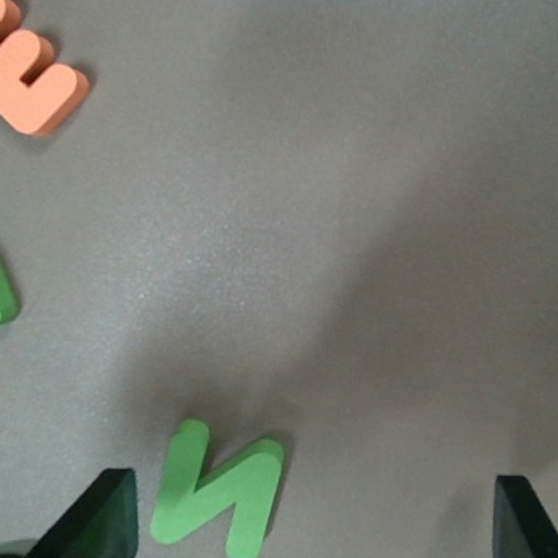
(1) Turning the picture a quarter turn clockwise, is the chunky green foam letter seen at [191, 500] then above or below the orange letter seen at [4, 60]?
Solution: below
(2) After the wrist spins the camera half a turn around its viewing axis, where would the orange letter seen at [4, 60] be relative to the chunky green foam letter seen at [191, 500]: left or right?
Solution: right
